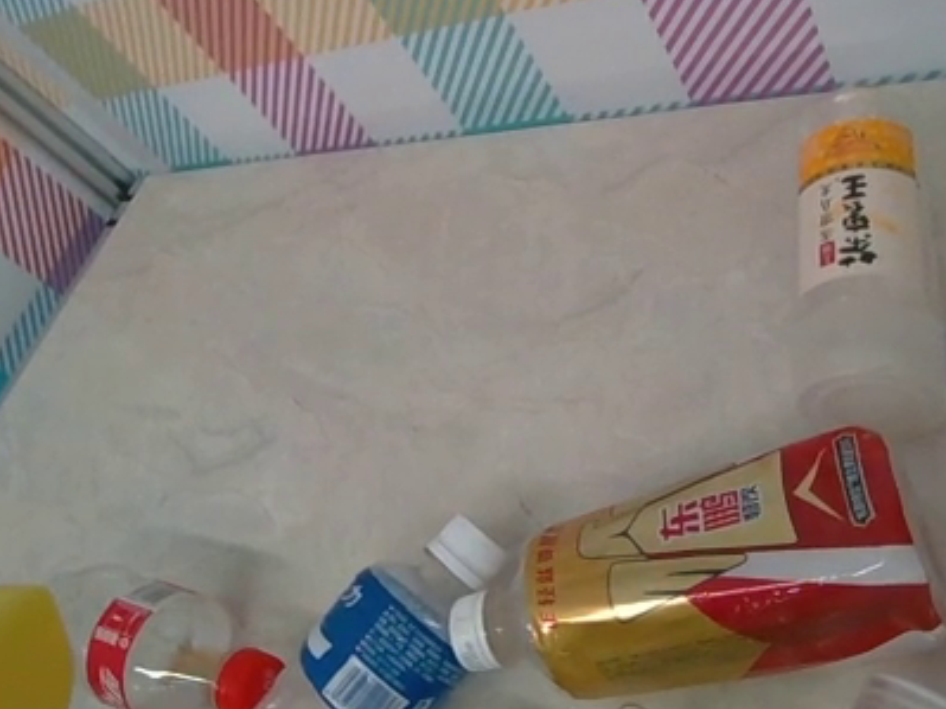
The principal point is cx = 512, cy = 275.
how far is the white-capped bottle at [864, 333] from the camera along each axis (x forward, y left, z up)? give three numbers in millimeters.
(350, -132, -22)
